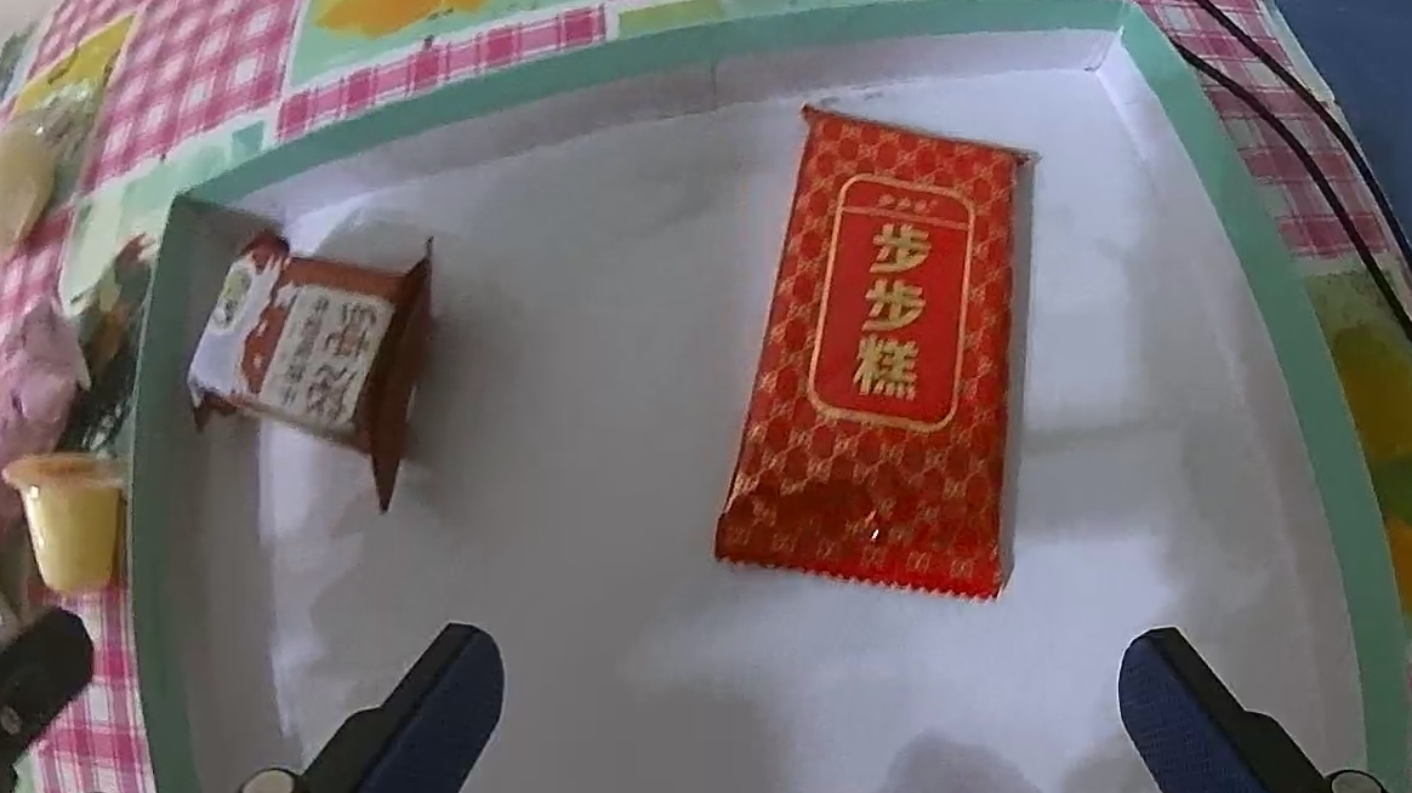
> Could you tell me the width of the red packet seen at 875,429? Answer in a sentence.
The red packet seen at 875,429 has a width of 5.5 centimeters.
